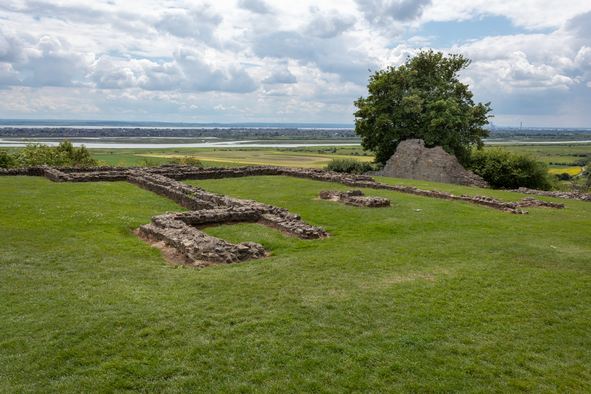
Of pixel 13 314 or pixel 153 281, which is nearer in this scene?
pixel 13 314

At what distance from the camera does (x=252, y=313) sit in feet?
23.7

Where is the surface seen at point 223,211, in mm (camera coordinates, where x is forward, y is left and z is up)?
(15789, 3338, -647)

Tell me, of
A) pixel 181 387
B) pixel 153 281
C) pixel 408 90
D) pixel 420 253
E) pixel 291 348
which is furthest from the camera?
pixel 408 90

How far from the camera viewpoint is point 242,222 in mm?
15703

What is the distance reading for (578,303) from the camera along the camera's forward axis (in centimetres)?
758

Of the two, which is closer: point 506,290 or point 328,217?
point 506,290

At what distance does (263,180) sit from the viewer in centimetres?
2953

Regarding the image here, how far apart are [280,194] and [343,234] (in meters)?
9.16

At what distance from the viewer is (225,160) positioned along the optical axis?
7175cm

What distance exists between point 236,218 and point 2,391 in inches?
436

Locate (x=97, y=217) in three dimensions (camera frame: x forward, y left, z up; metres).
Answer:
(15.09, 8.70, -0.89)

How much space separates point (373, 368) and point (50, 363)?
5.18 metres

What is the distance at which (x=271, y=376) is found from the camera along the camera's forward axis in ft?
17.6

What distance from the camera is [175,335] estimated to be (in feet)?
20.9

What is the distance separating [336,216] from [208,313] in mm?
10334

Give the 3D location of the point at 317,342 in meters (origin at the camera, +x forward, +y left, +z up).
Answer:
(6.20, -0.39, -2.63)

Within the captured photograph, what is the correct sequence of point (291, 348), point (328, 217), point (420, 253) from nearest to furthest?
point (291, 348)
point (420, 253)
point (328, 217)

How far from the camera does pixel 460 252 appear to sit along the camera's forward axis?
11.3 meters

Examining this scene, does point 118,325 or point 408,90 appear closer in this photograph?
point 118,325

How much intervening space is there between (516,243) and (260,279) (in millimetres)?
9354

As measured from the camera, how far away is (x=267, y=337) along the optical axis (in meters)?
6.38

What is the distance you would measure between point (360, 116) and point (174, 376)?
134 ft
